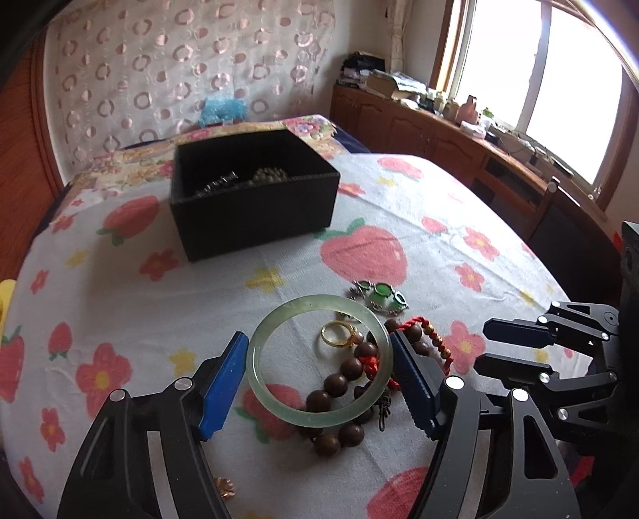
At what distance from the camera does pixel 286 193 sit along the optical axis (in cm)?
17.0

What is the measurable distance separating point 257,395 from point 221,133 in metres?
1.312

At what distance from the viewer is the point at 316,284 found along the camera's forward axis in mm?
178

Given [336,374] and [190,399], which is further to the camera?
[336,374]

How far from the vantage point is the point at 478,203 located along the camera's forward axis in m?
0.323

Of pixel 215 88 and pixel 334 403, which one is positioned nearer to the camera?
pixel 334 403

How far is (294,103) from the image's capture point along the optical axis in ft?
5.662

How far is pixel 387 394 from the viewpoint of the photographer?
0.385ft

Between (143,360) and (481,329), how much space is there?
9.89 inches

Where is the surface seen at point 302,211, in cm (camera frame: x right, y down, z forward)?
(-1.3, -4.7, 19.1)

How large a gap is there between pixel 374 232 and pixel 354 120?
193.2cm

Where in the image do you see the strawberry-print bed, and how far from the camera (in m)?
(399, 207), 0.264 m

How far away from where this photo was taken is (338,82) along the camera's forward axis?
1724 millimetres

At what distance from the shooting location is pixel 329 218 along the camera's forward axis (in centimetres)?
21.1

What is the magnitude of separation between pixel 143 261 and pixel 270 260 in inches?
4.42

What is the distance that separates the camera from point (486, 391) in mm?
132

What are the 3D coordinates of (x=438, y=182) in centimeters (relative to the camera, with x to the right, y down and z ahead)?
(18.9, -14.1, 33.8)

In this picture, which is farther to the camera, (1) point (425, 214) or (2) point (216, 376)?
(1) point (425, 214)

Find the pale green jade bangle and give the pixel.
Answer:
(318,361)
